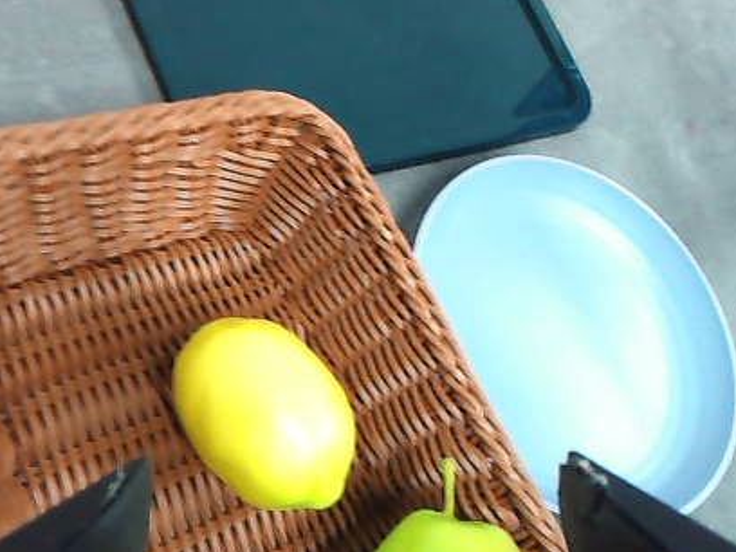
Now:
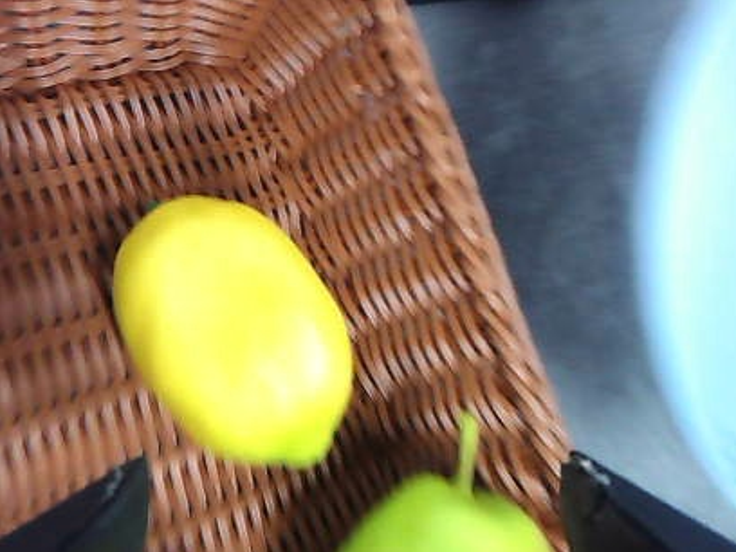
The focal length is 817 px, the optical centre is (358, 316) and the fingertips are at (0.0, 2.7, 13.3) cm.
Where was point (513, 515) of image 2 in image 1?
[491, 528]
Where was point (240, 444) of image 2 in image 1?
[273, 494]
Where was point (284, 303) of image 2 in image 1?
[301, 383]
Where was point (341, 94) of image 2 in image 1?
[327, 239]
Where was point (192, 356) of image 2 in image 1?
[236, 427]
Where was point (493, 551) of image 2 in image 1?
[477, 550]
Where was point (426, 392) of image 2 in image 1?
[416, 454]
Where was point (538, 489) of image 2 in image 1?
[509, 514]
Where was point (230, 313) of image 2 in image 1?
[262, 393]
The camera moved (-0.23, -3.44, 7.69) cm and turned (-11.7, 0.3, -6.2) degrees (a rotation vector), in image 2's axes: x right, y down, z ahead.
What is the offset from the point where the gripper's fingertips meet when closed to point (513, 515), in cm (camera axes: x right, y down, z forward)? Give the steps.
Match in image 1: (491, 528)
Lens distortion: small
Without the rotation = (491, 528) rotated by (11.7, -0.3, 6.2) degrees = (468, 369)
Shift in y = 369 − 515 = -146 px
Pixels from centre = 369 − 316 = 53 px
Depth = (focal length × move down − pixels from centre × move ahead) / shift = (817 × (-3.44) − 53 × 7.69) / (-146) = (-2810.48 − 407.57) / (-146) = -3218.05 / (-146) = 22.0 cm
Right of the camera = (x − centre x) × depth / focal length = (513 − 358) × 22.0 / 817 = 4.2 cm
Down from the camera = (y − centre y) × depth / focal length = (515 − 316) × 22.0 / 817 = 5.4 cm
From the fingertips = (right, down, depth) − fingertips = (4.2, 5.4, 22.0) − (0.0, 2.7, 13.3) = (4.2, 2.7, 8.7) cm
Between the fingers? no
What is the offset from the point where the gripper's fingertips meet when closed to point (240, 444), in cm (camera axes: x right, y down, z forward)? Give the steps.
Match in image 1: (273, 494)
Lens distortion: small
Without the rotation = (273, 494) rotated by (11.7, -0.3, 6.2) degrees = (261, 315)
Shift in y = 315 − 444 = -129 px
Pixels from centre = 315 − 316 = -1 px
Depth = (focal length × move down − pixels from centre × move ahead) / shift = (817 × (-3.44) − (-1) × 7.69) / (-129) = (-2810.48 − (-7.69)) / (-129) = -2802.79 / (-129) = 21.7 cm
Right of the camera = (x − centre x) × depth / focal length = (240 − 358) × 21.7 / 817 = -3.1 cm
Down from the camera = (y − centre y) × depth / focal length = (444 − 316) × 21.7 / 817 = 3.4 cm
From the fingertips = (right, down, depth) − fingertips = (-3.1, 3.4, 21.7) − (0.0, 2.7, 13.3) = (-3.1, 0.7, 8.4) cm
Between the fingers? no
